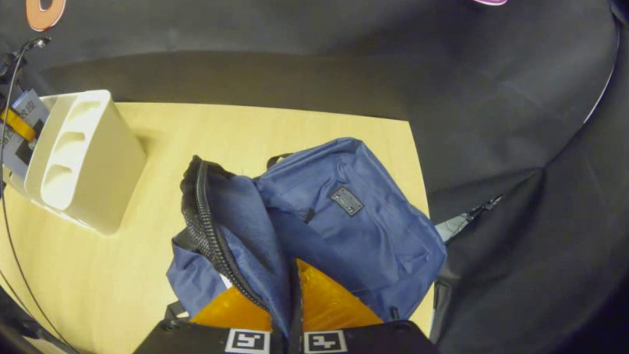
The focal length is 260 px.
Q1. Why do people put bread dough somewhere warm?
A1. Warmth helps the yeast work faster so the dough rises.

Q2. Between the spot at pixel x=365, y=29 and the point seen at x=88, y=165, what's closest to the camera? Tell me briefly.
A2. The point seen at x=88, y=165, by the look of it.

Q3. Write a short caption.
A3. Orange gripper fingers reach a navy bag on a pale tabletop.

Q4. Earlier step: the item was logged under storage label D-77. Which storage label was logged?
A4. D-77

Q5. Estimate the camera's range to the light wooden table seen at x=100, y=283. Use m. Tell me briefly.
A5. 0.290 m.

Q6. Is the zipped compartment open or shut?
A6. Open

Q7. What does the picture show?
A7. A gripper with orange fingers is at a dark blue bag on a light wooden table, with a white container to the left and black fabric around the table.

